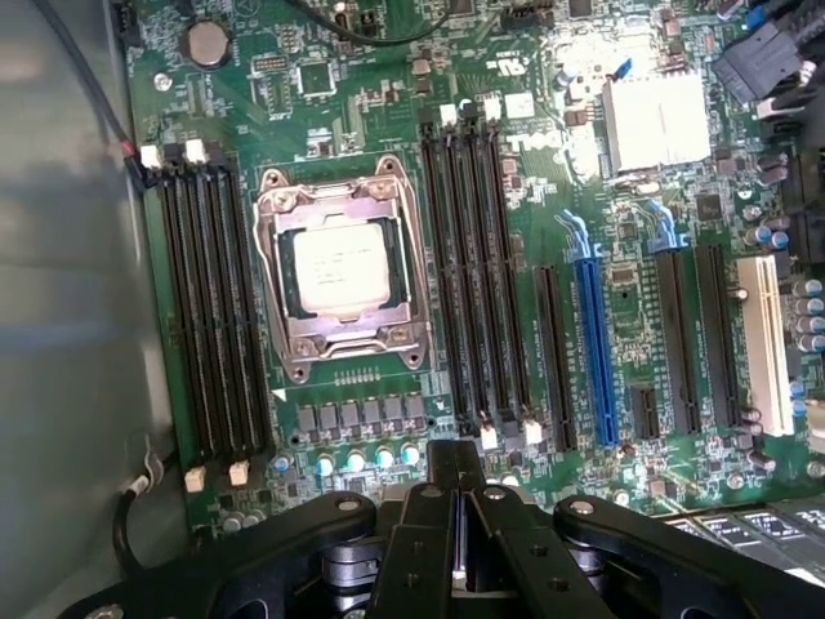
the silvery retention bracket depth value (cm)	24.0
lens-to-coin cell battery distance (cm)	23.7
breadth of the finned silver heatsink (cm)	4.6
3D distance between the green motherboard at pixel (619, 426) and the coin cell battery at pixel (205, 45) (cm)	27.1
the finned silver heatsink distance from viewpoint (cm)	23.8
